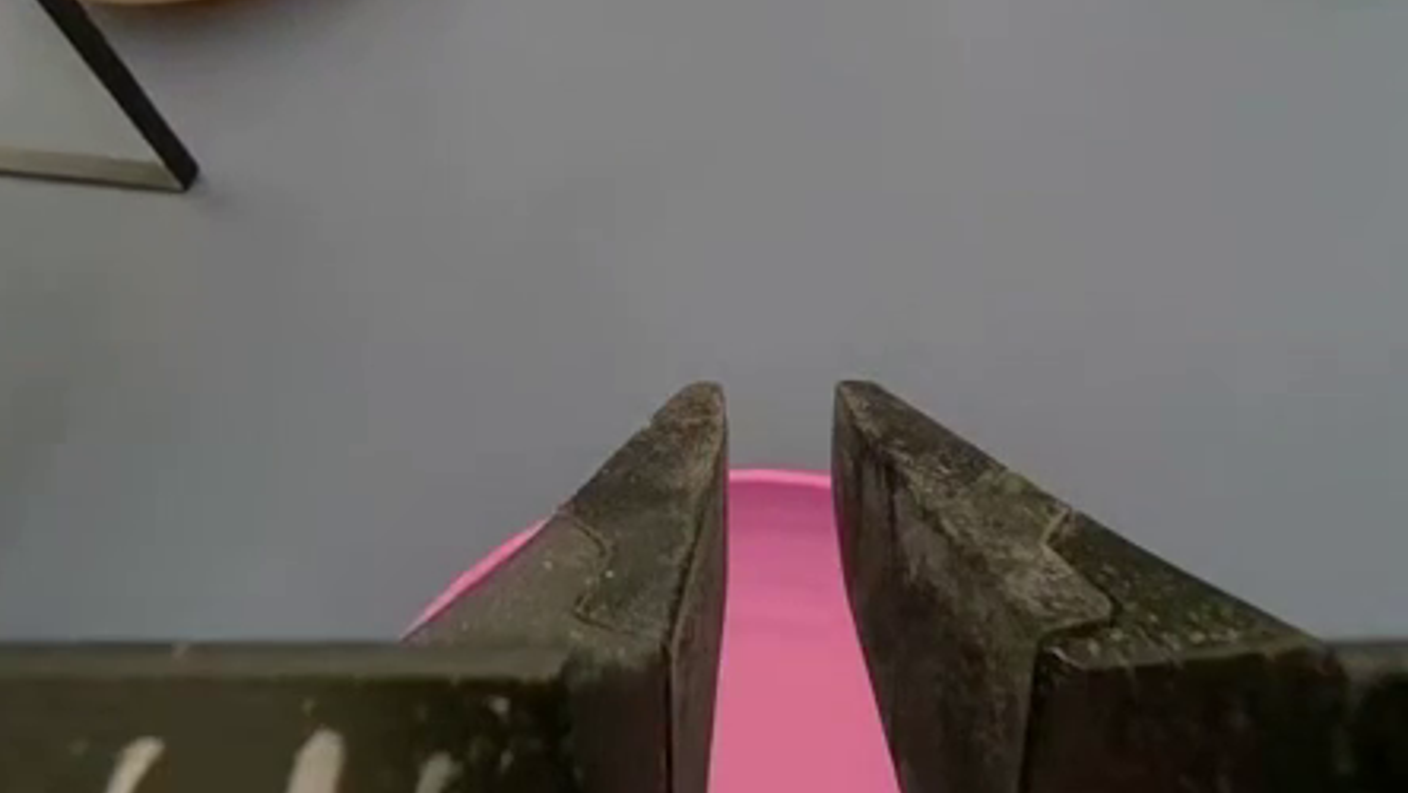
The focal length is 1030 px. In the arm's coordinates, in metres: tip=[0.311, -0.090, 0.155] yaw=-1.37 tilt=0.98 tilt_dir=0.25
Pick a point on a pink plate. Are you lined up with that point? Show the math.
Pink plate: at (800, 759)
Where the gripper would land if lowered straight down: (788, 747)
Gap right in the picture ≈ 0.004 m
Gap up in the picture ≈ -0.003 m
Picture right, in the arm's axes = (cos(yaw), sin(yaw)) = (cos(-1.37), sin(-1.37)) = (0.199, -0.980)
Picture up, in the arm's axes = (-sin(yaw), cos(yaw)) = (0.980, 0.199)
Move = gap right × picture right + gap up × picture up = 0.004 × (0.199, -0.980) + (-0.003) × (0.980, 0.199) = (-0.002, -0.005) m
New position = tip + move = (0.311, -0.090) + (-0.002, -0.005) = (0.309, -0.095) m
Length of the move = √((-0.002)² + (-0.005)²) = 0.005 m
Lined up (within 0.02 m)? 0.005 < 0.02, so yes
